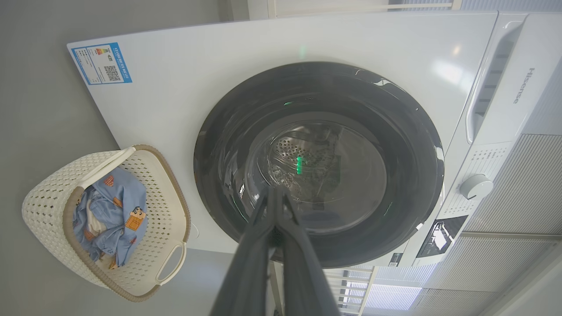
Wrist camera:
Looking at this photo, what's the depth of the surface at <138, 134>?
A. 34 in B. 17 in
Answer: B.
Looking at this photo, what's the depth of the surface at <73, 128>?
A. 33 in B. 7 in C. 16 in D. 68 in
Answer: C.
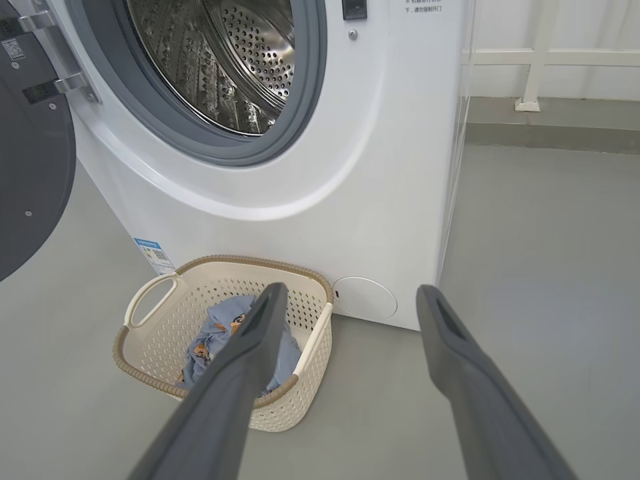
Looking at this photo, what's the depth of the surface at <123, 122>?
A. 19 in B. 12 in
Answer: A.
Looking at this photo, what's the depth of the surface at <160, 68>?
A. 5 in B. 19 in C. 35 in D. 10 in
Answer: B.
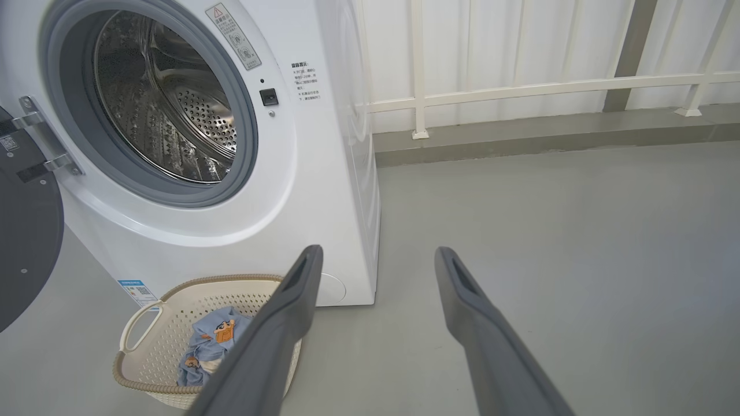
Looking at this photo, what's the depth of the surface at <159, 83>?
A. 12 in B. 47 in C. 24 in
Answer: C.
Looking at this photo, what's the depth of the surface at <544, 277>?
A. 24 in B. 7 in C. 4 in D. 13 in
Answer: A.
